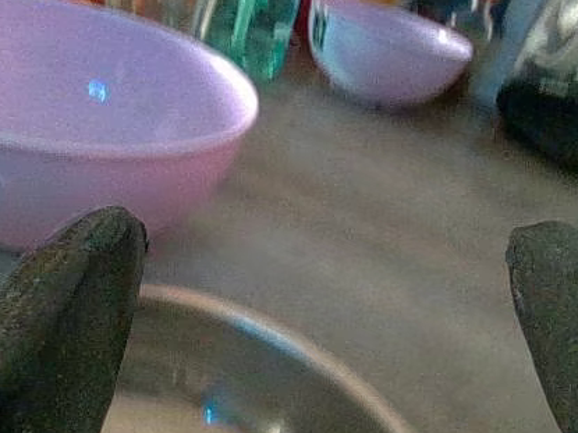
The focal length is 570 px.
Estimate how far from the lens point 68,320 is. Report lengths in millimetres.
67
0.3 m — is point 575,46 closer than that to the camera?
No
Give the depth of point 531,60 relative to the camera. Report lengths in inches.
20.0
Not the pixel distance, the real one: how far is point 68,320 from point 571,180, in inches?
17.6
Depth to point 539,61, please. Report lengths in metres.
0.500
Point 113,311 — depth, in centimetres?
8.1
